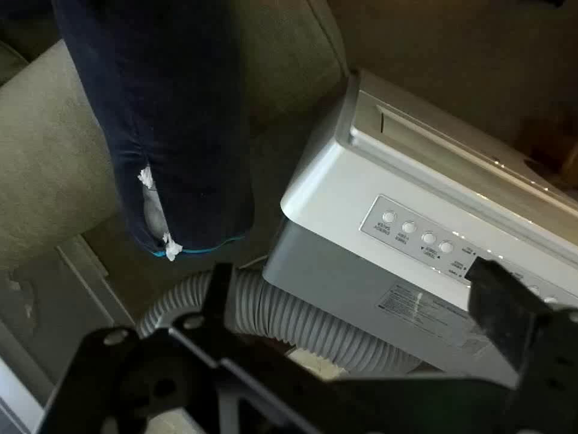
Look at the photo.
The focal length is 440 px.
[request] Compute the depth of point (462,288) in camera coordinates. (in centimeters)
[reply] 52.0
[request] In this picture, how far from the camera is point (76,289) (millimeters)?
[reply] 1453
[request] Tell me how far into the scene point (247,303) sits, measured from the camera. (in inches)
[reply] 32.0
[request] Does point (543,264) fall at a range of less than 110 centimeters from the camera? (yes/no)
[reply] Yes.
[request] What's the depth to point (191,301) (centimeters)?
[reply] 84.2
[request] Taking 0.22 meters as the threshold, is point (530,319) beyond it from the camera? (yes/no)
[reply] No.
